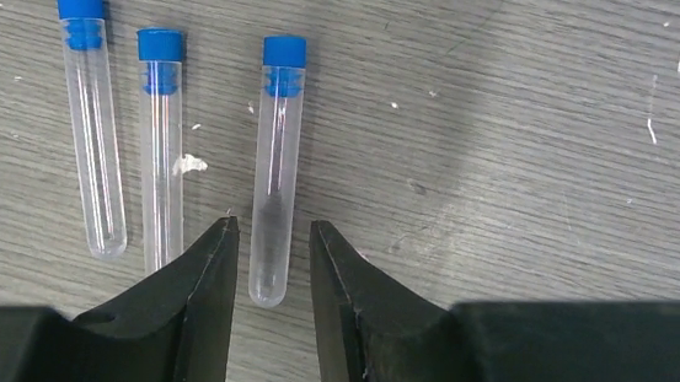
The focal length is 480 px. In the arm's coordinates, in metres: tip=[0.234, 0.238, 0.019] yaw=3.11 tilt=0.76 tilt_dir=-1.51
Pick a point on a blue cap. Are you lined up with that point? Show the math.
Blue cap: pixel (78, 1)
Spot straight below the gripper: (275, 224)
Offset right in the image ≈ -0.056 m
Offset up in the image ≈ 0.068 m
Image right, in the arm's axes = (cos(yaw), sin(yaw)) = (cos(3.11), sin(3.11)) = (-1.000, 0.032)
Image up, in the arm's axes = (-sin(yaw), cos(yaw)) = (-0.032, -1.000)
Move = offset right × image right + offset up × image up = -0.056 × (-1.000, 0.032) + 0.068 × (-0.032, -1.000) = (0.054, -0.070) m
New position = tip + move = (0.234, 0.238) + (0.054, -0.070) = (0.288, 0.168) m
Length of the move = √(0.054² + (-0.070)²) = 0.088 m
Lined up (within 0.02 m)? 0.088 ≥ 0.02, so no
